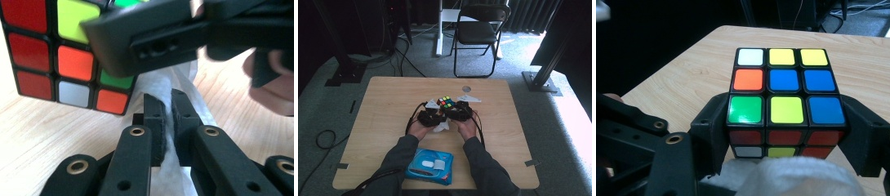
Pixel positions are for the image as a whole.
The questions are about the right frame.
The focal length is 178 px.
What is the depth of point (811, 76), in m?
0.085
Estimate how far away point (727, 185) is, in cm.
10.3
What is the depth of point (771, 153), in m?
0.090
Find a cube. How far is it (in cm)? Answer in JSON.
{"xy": [786, 80], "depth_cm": 8.3}
